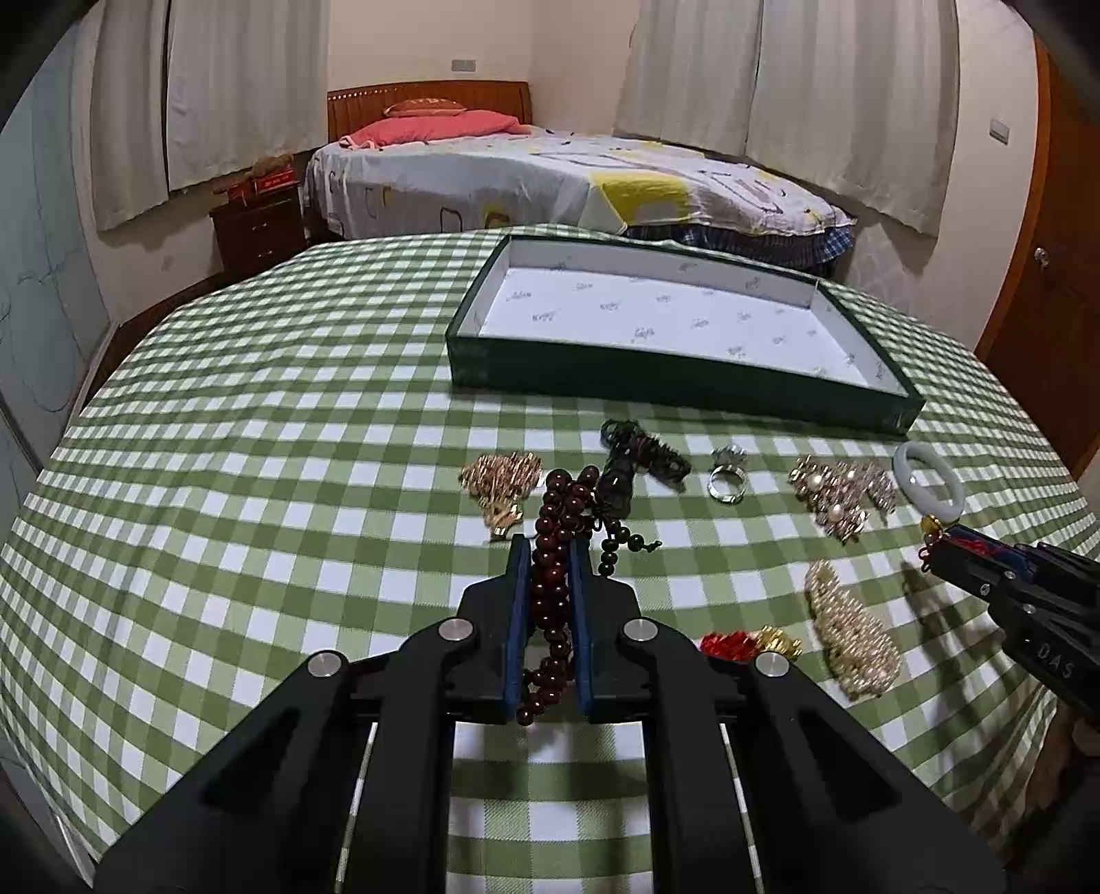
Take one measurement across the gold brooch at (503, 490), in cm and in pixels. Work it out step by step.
Real span ~ 3.4 cm
Edge pixels: (479, 505), (542, 468)
Apparent span = sqrt((542 - 479)**2 + (505 - 468)**2) = 73 px
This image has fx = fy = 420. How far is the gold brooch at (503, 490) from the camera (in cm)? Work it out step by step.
Depth = focal length * real span / apparent span = 420 * 3.4 / 73 = 19.6 cm
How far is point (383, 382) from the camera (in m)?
0.24
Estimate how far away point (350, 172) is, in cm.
120.4
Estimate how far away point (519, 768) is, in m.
0.10
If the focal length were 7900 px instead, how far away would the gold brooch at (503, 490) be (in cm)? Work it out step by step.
Depth = focal length * real span / apparent span = 7900 * 3.4 / 73 = 367.9 cm
